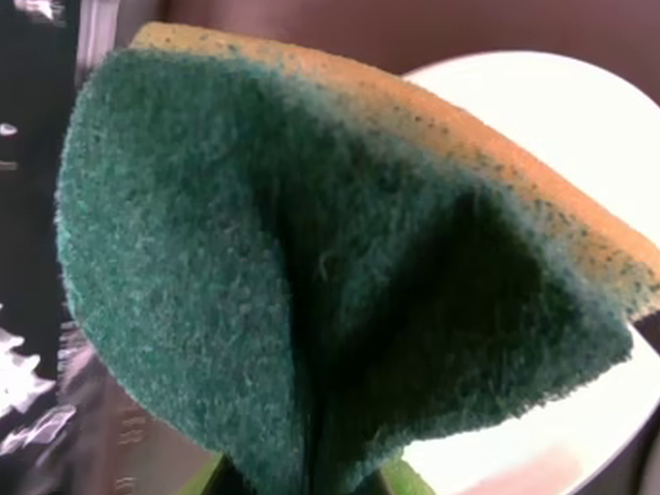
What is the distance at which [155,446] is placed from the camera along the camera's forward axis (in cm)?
21.1

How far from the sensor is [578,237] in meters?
0.071

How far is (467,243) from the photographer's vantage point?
0.238 feet

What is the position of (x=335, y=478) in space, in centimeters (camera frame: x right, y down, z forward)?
(0.1, 2.7, 7.3)

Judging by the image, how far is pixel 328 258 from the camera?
7.3 centimetres

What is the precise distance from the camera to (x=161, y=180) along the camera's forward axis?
7.4cm

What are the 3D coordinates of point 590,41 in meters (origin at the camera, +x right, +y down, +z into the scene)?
(0.087, -0.070, 0.211)

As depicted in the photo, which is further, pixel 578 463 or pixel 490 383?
pixel 578 463

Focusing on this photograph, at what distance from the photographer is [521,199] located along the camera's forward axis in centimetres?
7.2

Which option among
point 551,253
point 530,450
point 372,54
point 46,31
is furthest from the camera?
point 530,450

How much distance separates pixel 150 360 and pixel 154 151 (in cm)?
2.6

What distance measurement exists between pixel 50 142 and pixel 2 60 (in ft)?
0.079

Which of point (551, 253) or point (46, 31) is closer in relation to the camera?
point (551, 253)

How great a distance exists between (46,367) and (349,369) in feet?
0.484

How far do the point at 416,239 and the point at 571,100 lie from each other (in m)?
0.163

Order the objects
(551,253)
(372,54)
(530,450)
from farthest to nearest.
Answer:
1. (530,450)
2. (372,54)
3. (551,253)

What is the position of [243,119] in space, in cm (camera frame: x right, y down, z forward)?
(-1.0, -1.5, 7.4)

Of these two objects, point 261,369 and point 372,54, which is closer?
point 261,369

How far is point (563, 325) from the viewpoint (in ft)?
0.223

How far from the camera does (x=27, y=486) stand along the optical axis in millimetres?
201

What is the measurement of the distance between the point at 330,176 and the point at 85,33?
122 millimetres

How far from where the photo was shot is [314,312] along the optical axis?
0.245 feet
